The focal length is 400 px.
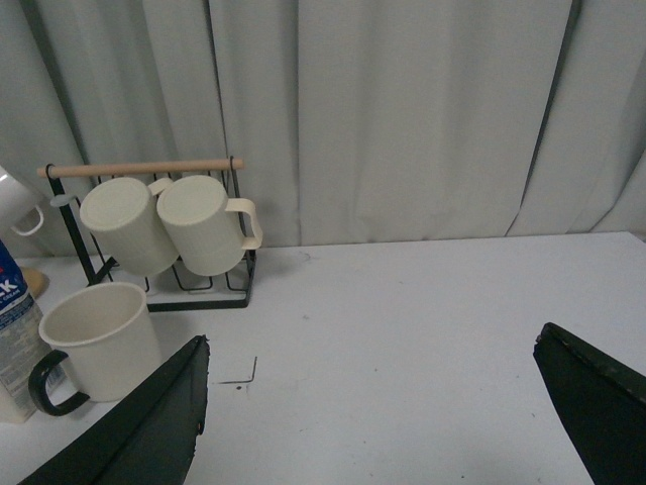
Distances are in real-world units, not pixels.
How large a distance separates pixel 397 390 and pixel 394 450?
6.6cm

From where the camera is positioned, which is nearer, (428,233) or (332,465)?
(332,465)

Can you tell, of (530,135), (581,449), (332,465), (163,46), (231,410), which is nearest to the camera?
(581,449)

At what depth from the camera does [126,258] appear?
0.459 meters

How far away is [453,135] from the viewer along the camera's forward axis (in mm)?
543

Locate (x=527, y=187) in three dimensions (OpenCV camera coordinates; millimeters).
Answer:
(305, -90, 598)

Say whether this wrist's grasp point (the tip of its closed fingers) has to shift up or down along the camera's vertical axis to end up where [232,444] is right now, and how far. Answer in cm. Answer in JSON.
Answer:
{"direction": "down", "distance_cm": 15.4}

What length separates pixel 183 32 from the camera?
17.75 inches

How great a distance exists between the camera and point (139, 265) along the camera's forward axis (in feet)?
1.545

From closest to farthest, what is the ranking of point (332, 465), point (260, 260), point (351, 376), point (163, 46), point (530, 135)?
point (332, 465), point (351, 376), point (163, 46), point (530, 135), point (260, 260)

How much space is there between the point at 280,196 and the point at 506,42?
0.348 metres

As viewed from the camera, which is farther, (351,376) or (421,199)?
(421,199)

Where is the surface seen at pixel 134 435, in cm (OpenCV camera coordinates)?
(-3.2, 3.2, 6.7)

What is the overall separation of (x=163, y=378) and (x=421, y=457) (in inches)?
12.87

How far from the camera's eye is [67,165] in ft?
1.750

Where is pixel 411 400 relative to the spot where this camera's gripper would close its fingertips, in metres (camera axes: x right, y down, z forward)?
(0.079, 0.129, 0.295)

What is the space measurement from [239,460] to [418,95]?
45.5 centimetres

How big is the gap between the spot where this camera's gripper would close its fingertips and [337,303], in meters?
0.429

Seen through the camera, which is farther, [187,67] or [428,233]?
[428,233]

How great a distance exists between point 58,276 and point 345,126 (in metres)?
0.476

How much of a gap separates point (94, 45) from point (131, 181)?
0.162 metres

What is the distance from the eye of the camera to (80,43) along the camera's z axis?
0.456 metres

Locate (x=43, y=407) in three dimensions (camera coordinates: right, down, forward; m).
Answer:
(-0.241, 0.138, 0.344)

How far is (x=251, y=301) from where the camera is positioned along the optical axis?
53.5cm

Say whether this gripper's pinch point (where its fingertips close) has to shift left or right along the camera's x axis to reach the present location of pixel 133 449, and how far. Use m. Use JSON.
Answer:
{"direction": "left", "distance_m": 0.040}

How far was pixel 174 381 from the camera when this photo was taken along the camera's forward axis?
0.263 feet

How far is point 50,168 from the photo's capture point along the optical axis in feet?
1.542
